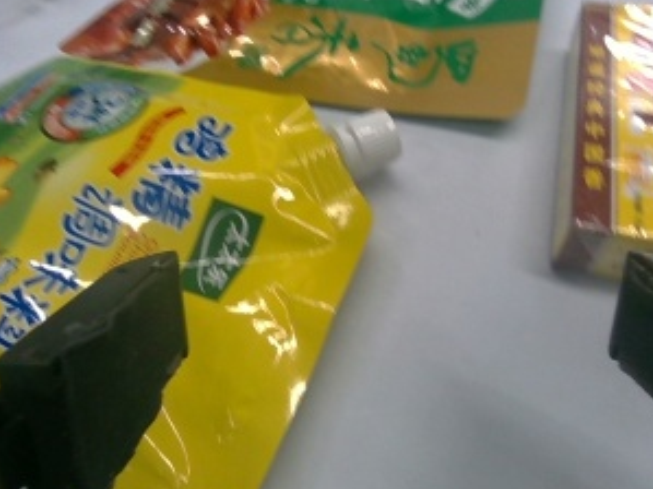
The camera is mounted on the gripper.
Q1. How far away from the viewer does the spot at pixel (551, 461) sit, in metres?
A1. 0.128

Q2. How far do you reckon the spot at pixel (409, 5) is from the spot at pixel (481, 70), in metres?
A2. 0.059

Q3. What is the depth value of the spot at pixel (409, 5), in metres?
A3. 0.231

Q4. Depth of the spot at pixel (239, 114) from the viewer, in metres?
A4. 0.179

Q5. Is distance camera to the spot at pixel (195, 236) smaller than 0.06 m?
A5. no

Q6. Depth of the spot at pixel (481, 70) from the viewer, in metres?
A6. 0.200

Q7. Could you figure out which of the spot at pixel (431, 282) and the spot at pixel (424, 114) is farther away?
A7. spot at pixel (424, 114)

